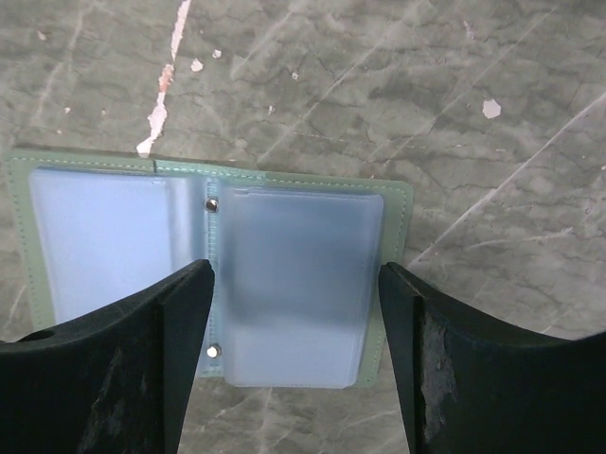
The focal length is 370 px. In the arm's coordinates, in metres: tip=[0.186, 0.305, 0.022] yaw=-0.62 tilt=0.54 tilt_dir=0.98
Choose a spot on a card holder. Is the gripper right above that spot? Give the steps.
Card holder: pixel (295, 245)
Going straight down, the gripper lands at: (302, 259)
Error right in the image ~ -0.003 m
Error up in the image ~ 0.006 m
Image right, in the arm's axes = (cos(yaw), sin(yaw)) = (cos(-0.62), sin(-0.62)) = (0.814, -0.581)
Image up, in the arm's axes = (-sin(yaw), cos(yaw)) = (0.581, 0.814)
Move = error right * image right + error up * image up = -0.003 * (0.814, -0.581) + 0.006 * (0.581, 0.814) = (0.001, 0.007) m
Target = tip + move = (0.186, 0.305) + (0.001, 0.007) = (0.187, 0.312) m
Distance to move = sqrt(0.001**2 + 0.007**2) = 0.007 m
Lined up (within 0.02 m)? 0.007 < 0.02, so yes
